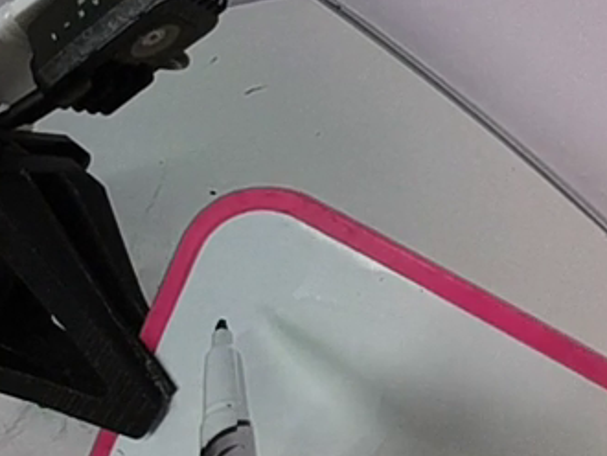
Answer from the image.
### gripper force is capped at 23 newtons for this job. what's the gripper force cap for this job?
it's capped at 23 newtons.

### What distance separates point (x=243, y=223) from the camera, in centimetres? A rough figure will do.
16 cm

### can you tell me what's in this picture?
a white marker with a dark tip lies on a pale surface inside a pinkish-red outline, with black gripper parts on the left.

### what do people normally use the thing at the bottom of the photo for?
it's a marker, so it's for writing or drawing.

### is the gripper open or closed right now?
it's hard to tell, since the black gripper parts are cut off at the left edge.

